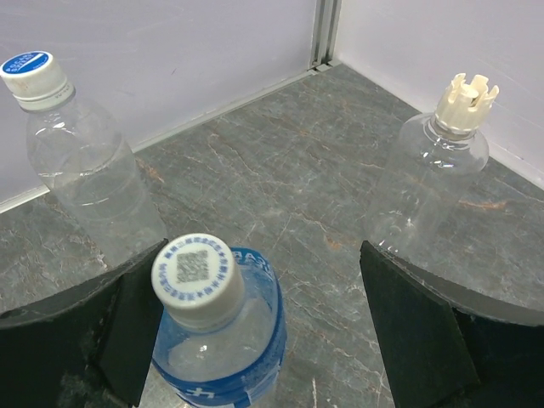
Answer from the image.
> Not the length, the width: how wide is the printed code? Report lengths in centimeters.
1.1
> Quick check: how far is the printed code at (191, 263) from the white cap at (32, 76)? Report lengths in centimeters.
15.7
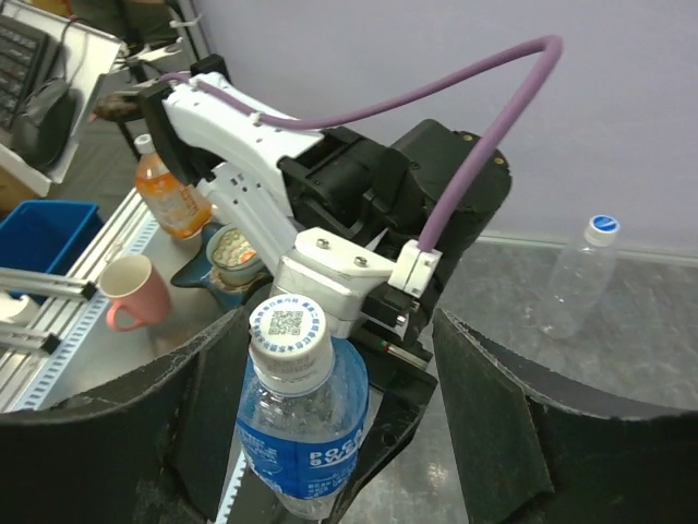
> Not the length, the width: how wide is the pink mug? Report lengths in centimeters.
8.5
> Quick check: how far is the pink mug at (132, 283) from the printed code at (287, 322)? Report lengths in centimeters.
61.7
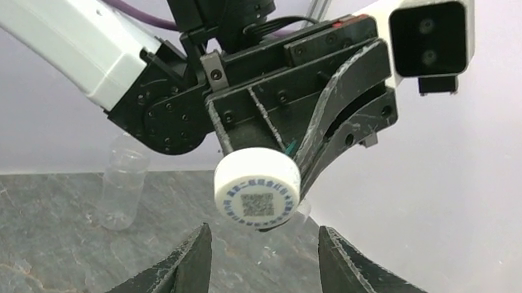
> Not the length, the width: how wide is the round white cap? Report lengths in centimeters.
2.9
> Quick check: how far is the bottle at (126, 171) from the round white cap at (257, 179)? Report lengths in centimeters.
52.2
